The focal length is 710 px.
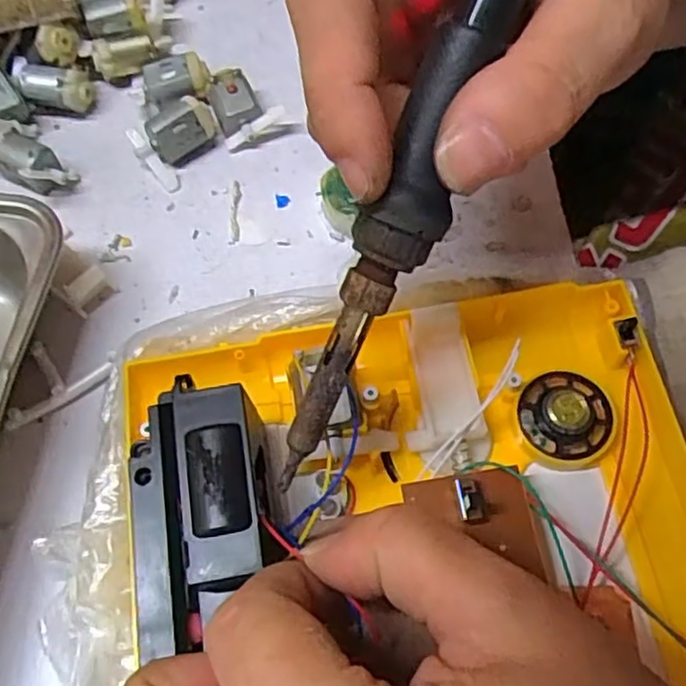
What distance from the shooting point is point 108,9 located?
1.042ft

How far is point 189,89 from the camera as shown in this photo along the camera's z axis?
314 mm

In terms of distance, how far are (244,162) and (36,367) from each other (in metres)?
0.122

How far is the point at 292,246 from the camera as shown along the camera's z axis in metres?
0.292

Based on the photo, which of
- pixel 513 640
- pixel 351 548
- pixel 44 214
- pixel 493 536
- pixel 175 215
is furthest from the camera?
pixel 175 215

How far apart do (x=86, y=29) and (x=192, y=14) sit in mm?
55

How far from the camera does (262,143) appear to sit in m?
0.315

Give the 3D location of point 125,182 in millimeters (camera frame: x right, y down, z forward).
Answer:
(-94, -69, 306)

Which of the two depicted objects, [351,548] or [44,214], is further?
[44,214]

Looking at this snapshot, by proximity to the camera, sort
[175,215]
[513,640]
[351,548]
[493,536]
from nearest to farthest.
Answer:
[513,640] < [351,548] < [493,536] < [175,215]

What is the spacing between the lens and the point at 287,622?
139 mm

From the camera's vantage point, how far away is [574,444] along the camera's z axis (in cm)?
21.4

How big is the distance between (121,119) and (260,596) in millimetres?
243

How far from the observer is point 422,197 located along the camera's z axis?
0.530 ft

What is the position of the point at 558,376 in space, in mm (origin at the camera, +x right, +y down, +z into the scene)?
(68, 11, 223)

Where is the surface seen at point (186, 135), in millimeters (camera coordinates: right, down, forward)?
(-66, -88, 300)

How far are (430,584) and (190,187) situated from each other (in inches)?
8.30

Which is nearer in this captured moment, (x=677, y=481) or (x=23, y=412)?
(x=677, y=481)

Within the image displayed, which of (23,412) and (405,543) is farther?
(23,412)

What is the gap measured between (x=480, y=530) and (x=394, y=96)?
0.120 meters

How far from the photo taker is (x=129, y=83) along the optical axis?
1.066ft

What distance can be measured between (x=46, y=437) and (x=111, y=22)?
18.9 centimetres

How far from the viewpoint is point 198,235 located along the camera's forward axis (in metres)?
0.294
